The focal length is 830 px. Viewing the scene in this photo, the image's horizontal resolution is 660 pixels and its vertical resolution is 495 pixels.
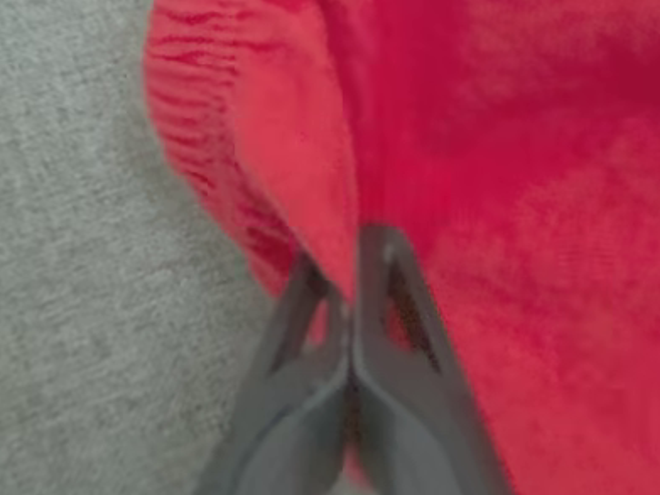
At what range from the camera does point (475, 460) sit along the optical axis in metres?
0.069

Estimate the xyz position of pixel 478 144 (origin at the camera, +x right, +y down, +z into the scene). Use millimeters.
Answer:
(21, -15, 120)

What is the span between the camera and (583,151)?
121 millimetres

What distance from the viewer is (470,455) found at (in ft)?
0.227

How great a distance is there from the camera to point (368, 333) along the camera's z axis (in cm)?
8.3

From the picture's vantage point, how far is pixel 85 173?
0.125 m

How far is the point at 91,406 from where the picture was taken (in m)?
0.114

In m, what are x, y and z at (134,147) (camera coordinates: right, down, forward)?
(-0.030, -0.016, 0.128)

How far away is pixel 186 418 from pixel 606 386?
60 mm

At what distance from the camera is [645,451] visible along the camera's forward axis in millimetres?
121

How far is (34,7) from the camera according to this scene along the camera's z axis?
0.135 m

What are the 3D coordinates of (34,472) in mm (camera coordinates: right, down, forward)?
(-38, 29, 110)

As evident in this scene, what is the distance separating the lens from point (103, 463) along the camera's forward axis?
11.2 centimetres
